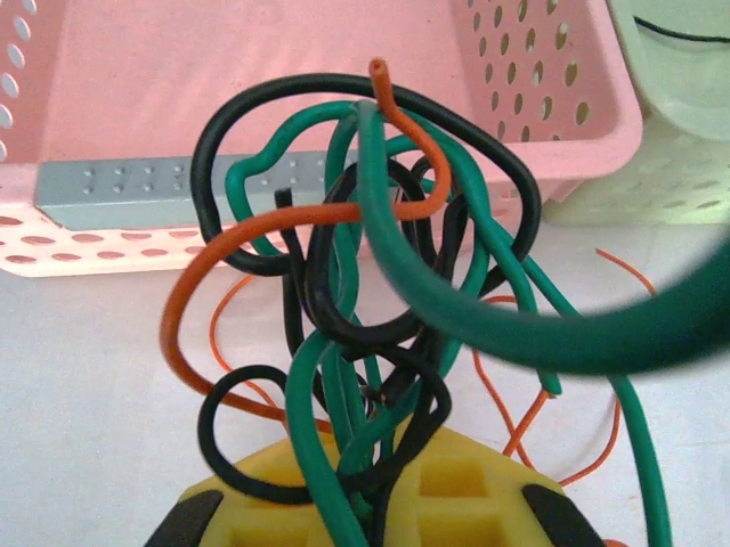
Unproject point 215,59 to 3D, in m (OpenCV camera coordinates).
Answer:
(-0.071, -0.101, 0.210)

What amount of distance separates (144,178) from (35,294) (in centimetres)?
11.1

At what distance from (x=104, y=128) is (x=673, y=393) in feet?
0.847

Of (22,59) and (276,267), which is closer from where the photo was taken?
(276,267)

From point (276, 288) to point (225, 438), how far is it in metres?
0.058

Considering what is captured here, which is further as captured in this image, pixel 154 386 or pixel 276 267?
pixel 154 386

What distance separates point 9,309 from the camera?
168 mm

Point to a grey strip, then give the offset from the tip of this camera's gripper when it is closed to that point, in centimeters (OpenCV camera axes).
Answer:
[136, 189], offset (-5.1, -5.3, 0.3)

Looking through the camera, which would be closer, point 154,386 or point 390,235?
point 390,235

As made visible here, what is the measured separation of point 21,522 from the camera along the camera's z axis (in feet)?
0.477

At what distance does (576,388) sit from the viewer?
0.560 ft

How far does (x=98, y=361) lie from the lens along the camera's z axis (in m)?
0.164

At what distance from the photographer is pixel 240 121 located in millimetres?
199

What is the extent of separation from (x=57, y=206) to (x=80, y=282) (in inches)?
3.65

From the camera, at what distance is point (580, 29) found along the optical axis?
129 mm

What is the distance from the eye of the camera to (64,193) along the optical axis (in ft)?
0.312

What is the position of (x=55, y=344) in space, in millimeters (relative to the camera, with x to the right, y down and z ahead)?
(-115, 27, 165)

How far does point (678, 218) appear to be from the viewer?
188 millimetres
